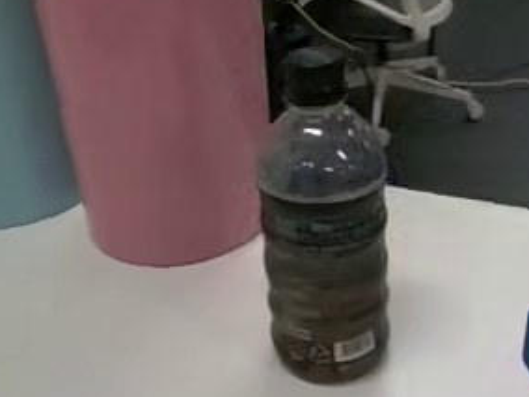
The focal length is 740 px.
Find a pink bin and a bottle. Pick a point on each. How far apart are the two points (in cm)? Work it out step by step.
Pink bin: pixel (157, 77), depth ~ 46.0 cm
Bottle: pixel (321, 220), depth ~ 36.1 cm
Offset across the image ~ 12.1 cm
Depth offset = 46.0 - 36.1 = 9.9 cm
Total distance = sqrt(offset across the image**2 + depth offset**2) = sqrt(12.1**2 + 9.9**2) = 15.6 cm
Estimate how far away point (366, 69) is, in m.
2.715
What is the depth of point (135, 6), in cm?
43.9
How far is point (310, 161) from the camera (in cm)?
35.8
